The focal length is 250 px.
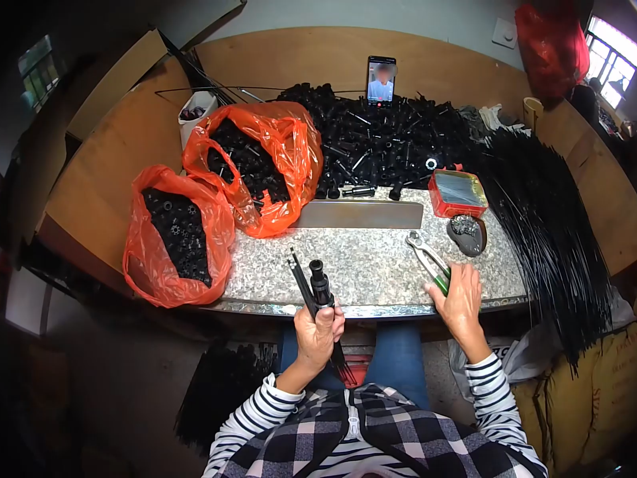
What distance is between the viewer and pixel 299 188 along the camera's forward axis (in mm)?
426

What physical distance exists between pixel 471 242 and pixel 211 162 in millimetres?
567

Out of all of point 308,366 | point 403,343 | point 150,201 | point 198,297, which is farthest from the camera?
point 403,343

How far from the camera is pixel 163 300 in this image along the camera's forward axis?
36.3 cm

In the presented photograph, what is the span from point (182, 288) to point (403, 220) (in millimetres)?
430

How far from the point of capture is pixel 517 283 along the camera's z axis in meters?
0.386

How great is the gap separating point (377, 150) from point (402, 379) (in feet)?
1.755

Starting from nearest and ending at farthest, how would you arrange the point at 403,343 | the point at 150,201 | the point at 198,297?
1. the point at 198,297
2. the point at 150,201
3. the point at 403,343

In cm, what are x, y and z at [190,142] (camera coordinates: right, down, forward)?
(-25.5, -18.7, 40.5)

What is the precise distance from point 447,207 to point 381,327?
0.346 metres

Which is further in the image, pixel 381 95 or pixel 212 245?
pixel 381 95

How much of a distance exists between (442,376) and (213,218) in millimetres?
1170

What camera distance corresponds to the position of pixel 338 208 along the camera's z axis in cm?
45.8

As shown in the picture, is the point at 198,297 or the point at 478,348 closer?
the point at 478,348

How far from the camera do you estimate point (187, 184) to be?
382mm

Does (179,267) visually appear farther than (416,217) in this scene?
No

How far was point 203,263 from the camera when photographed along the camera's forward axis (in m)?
0.421

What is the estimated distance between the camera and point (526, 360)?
61.1 cm

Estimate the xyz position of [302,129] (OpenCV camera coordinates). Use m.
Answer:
(-0.033, -0.200, 0.417)

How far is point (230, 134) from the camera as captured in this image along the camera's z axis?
46.7 cm

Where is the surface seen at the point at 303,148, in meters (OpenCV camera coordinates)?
(-0.029, -0.163, 0.420)

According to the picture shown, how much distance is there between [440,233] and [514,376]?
0.634 m

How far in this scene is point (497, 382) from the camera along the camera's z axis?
10.18 inches
